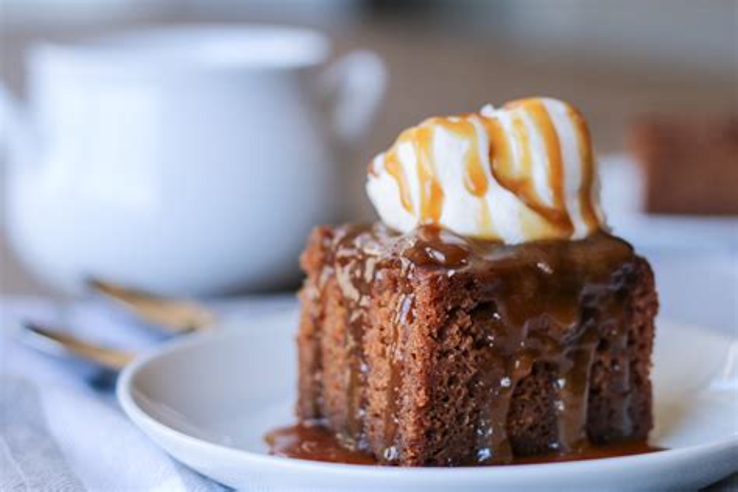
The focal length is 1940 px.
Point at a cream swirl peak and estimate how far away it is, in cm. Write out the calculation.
Pixel: (494, 173)
Edge pixels: (369, 179), (593, 170)
Span in the image = √((593 − 369)² + (179 − 170)²) = 224 px
Real span ≈ 5.1 cm
Depth = focal length × real span / span in the image = 1940 × 5.1 / 224 = 44.2 cm
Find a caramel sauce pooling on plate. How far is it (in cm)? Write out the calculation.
Pixel: (333, 449)
Edge pixels: (265, 439), (660, 449)
Span in the image = √((660 − 265)² + (449 − 439)²) = 395 px
Real span ≈ 9.3 cm
Depth = focal length × real span / span in the image = 1940 × 9.3 / 395 = 45.7 cm
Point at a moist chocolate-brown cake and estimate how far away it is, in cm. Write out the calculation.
Pixel: (475, 343)
Edge pixels: (298, 337), (650, 349)
Span in the image = √((650 − 298)² + (349 − 337)²) = 352 px
Real span ≈ 7.8 cm
Depth = focal length × real span / span in the image = 1940 × 7.8 / 352 = 43.0 cm
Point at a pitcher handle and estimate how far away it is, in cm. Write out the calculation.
Pixel: (354, 94)
Edge pixels: (344, 147), (361, 50)
Span in the image = √((361 − 344)² + (147 − 50)²) = 98 px
Real span ≈ 3.4 cm
Depth = focal length × real span / span in the image = 1940 × 3.4 / 98 = 67.3 cm
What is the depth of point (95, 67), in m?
0.626
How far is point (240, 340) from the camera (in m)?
0.517
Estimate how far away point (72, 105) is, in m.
0.633
